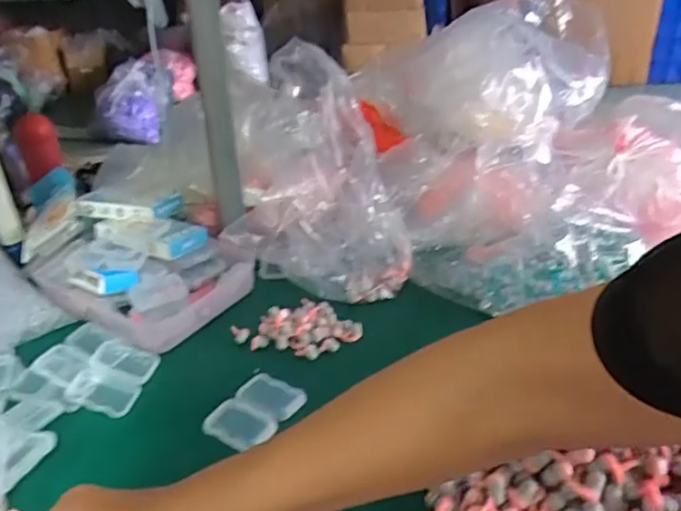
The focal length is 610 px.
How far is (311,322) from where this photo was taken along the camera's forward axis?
609 mm

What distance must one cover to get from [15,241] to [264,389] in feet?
1.272

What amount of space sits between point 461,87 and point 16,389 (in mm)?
717

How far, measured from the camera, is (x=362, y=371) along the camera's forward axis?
562 mm

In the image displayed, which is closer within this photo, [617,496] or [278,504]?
[278,504]

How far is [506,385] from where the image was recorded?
31.3 cm

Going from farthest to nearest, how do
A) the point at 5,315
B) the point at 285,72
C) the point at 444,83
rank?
the point at 444,83 → the point at 285,72 → the point at 5,315

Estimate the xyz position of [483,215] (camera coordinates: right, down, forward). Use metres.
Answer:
(0.173, -0.049, 0.740)

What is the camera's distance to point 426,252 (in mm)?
729

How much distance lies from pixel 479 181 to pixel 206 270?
320 millimetres

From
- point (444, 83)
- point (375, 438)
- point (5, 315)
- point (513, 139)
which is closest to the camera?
point (375, 438)

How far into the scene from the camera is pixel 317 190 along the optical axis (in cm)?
73.9

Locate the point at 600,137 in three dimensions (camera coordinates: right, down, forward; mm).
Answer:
(394, -179, 927)

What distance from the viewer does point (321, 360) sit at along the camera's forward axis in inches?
22.77

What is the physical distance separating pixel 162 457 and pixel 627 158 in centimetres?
70.3

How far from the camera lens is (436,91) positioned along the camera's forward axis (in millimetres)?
933

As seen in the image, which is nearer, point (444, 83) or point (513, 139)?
point (513, 139)

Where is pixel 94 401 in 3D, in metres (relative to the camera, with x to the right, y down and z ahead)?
(-0.214, 0.127, 0.526)

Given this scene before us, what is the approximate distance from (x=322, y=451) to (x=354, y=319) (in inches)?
11.80

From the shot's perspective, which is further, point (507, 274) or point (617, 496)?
point (507, 274)

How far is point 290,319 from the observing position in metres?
0.610

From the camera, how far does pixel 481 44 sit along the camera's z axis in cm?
89.7

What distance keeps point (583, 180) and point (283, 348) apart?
47.2 cm
